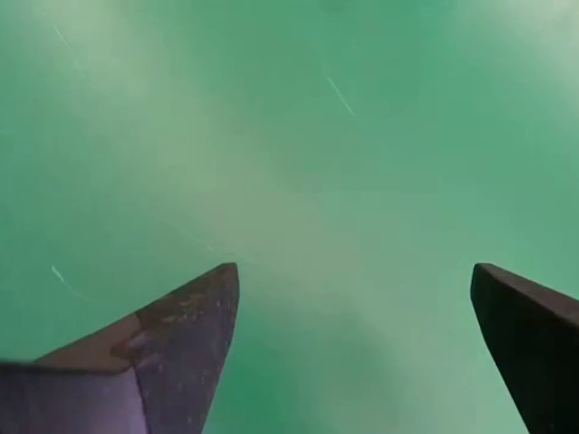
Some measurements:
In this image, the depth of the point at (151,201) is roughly 183 millimeters.
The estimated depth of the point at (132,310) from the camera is 170 millimeters.
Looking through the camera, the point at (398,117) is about 202 millimeters away.
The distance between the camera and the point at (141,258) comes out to 176 millimeters.
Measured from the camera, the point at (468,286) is 180 millimeters away.
